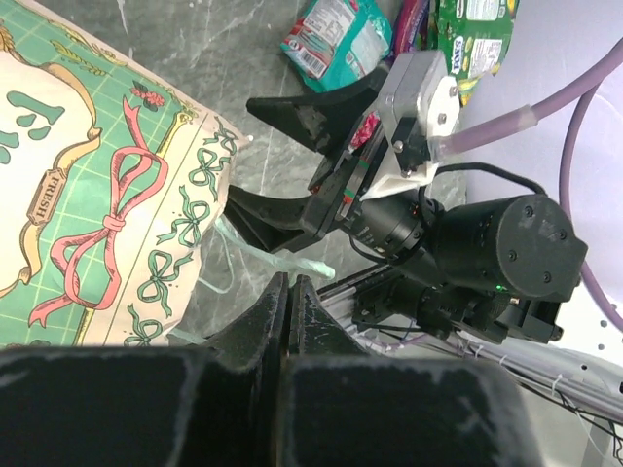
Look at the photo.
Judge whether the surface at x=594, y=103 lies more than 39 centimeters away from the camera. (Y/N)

Y

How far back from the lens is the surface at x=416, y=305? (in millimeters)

605 millimeters

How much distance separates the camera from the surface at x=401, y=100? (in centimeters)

18.2 centimeters

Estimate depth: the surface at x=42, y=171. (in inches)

5.7 inches

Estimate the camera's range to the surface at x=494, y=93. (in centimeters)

72.6 centimeters

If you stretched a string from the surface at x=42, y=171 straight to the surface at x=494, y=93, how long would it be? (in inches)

30.7 inches

